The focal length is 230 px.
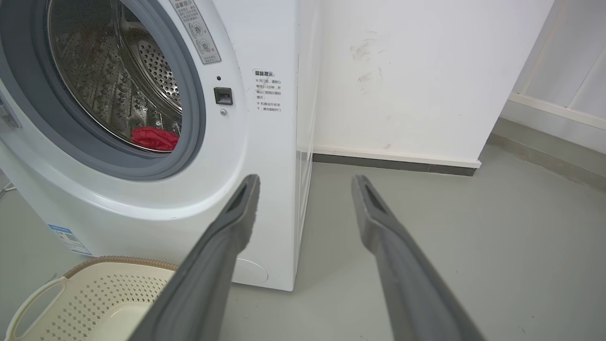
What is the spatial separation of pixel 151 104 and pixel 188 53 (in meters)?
0.53

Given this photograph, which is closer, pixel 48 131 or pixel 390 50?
pixel 48 131

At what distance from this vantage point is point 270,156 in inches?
12.80

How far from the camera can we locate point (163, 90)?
72.5 centimetres

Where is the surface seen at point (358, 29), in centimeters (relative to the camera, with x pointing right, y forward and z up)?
(18.0, 73.2, 44.1)

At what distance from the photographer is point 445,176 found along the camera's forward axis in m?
0.97

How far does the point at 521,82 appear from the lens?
3.551 ft

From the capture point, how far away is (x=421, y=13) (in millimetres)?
679

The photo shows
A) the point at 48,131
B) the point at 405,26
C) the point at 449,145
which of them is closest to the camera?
the point at 48,131

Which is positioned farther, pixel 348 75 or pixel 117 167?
pixel 348 75

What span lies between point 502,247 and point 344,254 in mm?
486

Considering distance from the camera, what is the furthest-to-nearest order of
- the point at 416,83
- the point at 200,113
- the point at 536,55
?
the point at 536,55 → the point at 416,83 → the point at 200,113

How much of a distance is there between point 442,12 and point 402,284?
87.1 cm

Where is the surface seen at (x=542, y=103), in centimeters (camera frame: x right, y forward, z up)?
(119.7, 109.1, 32.2)

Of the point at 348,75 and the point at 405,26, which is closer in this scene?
the point at 405,26

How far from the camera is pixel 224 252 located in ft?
0.24

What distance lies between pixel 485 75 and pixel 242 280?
0.96 m

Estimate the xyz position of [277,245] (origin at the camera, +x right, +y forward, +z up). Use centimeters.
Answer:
(-4.7, 44.5, -14.8)

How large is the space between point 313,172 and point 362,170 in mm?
213

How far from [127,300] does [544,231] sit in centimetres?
122.5

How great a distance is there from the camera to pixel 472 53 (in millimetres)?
713

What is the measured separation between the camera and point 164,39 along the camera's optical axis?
270 millimetres

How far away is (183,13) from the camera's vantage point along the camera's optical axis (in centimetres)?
25.4
